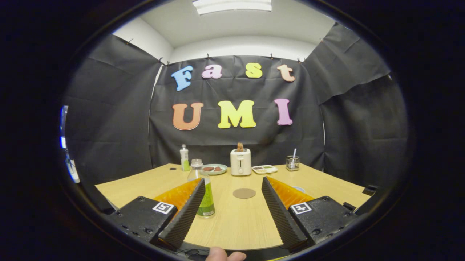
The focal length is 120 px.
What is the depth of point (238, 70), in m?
1.070
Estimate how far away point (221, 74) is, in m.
1.065
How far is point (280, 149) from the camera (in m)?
0.979
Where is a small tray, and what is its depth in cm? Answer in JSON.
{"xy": [265, 169], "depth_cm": 69.7}
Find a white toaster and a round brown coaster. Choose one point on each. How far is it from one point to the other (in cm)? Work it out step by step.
White toaster: at (241, 162), depth ~ 64.2 cm
Round brown coaster: at (244, 193), depth ~ 41.4 cm
Offset across the image ~ 9.2 cm
Depth offset = 64.2 - 41.4 = 22.8 cm
Distance = sqrt(offset across the image**2 + depth offset**2) = sqrt(9.2**2 + 22.8**2) = 24.6 cm
